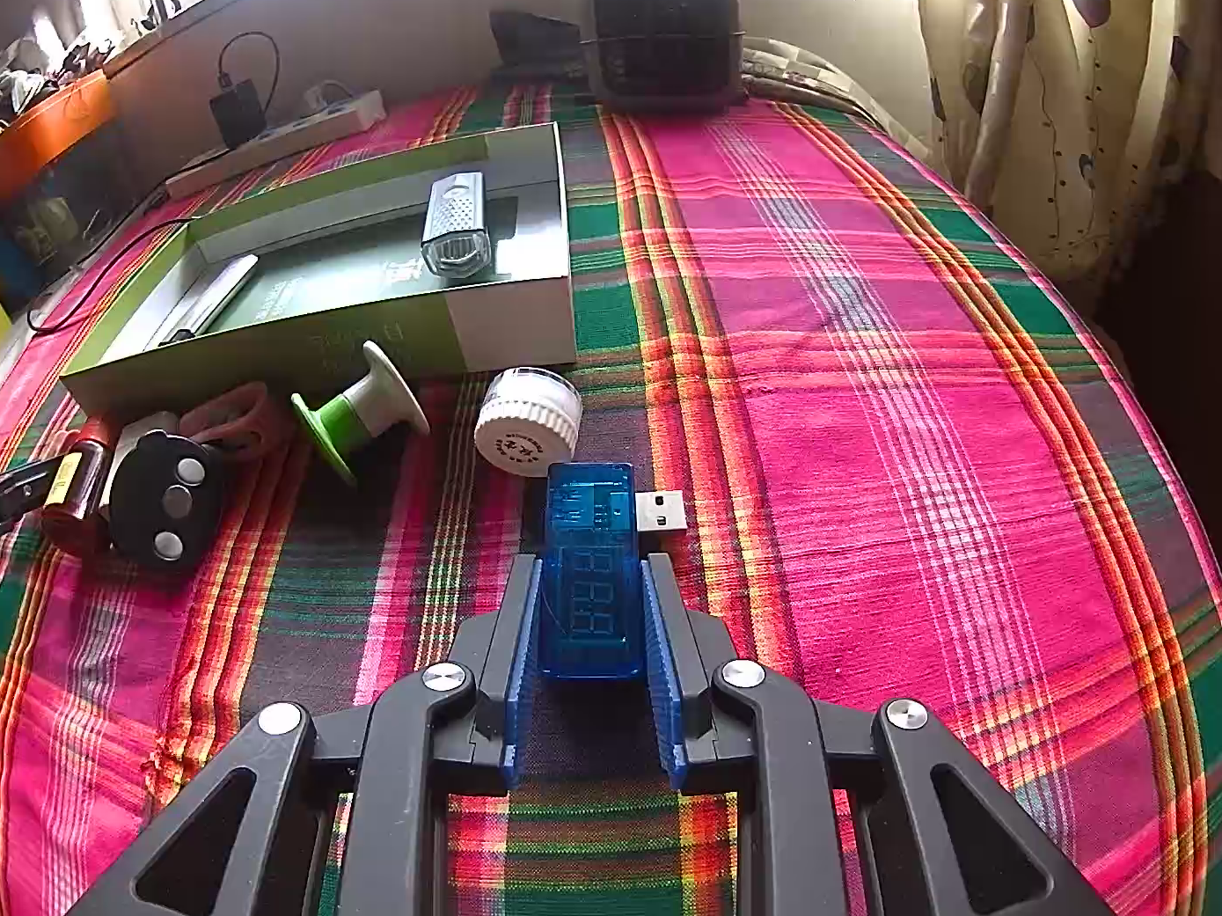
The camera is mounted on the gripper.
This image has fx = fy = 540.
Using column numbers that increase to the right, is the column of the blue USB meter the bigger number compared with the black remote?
yes
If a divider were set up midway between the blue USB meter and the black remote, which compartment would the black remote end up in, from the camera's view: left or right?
left
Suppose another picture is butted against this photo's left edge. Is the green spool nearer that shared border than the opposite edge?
yes
